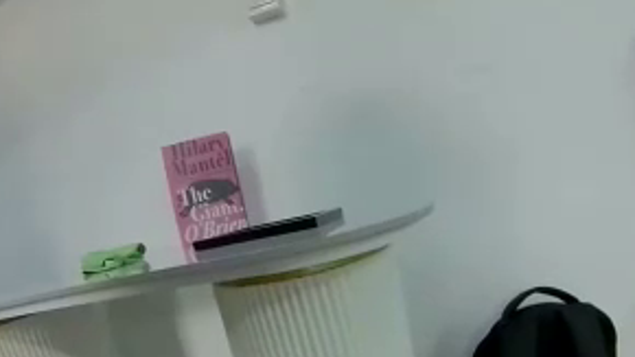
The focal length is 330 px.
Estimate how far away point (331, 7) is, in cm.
75.2
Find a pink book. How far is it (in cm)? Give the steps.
Position in the image: (200, 169)
Edge pixels: (171, 205), (239, 188)
Size in pixels = sqrt((239 - 171)^2 + (205 - 188)^2) = 70 px
Real size ≈ 16.3 cm
Distance = focal length * real size / size in pixels = 330 * 16.3 / 70 = 76.8 cm
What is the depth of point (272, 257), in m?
0.299
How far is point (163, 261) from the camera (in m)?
0.904
